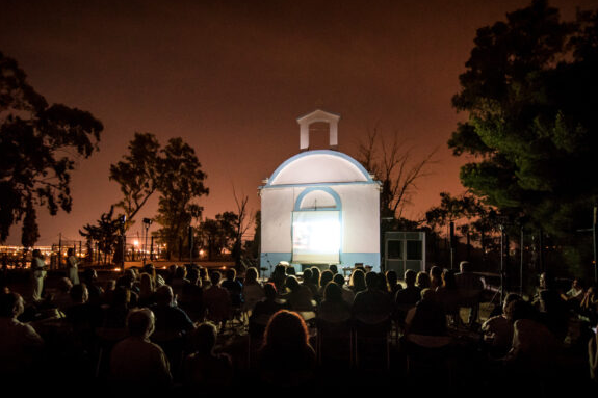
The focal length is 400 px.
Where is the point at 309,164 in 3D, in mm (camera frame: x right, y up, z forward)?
(397, 1302, 15151)

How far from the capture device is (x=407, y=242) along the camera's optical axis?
14.1m

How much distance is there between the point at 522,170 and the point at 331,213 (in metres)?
6.40

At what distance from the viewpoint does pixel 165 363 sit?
9.93 ft

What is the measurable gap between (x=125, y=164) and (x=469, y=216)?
62.2 ft

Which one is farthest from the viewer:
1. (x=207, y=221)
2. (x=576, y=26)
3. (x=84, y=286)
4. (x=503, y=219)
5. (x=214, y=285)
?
(x=207, y=221)

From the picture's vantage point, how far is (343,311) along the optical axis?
4831 millimetres

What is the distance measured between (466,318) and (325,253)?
21.8ft

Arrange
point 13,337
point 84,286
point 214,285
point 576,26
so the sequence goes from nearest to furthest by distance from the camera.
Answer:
point 13,337
point 84,286
point 214,285
point 576,26

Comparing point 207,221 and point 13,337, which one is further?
point 207,221

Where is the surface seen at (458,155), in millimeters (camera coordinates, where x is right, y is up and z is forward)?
(6509, 1784, 16307)

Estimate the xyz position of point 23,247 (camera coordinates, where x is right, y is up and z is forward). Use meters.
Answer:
(-11.67, -2.07, 16.86)

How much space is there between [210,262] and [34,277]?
504 inches

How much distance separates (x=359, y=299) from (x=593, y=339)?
238 cm

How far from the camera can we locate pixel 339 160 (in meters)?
14.9

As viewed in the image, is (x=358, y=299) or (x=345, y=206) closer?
(x=358, y=299)

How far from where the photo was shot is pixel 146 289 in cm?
569

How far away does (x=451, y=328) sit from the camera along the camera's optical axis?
268 inches

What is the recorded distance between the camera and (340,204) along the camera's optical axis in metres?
14.6

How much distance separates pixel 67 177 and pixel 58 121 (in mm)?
2434

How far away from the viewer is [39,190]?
55.1 feet

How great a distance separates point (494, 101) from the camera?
598 inches
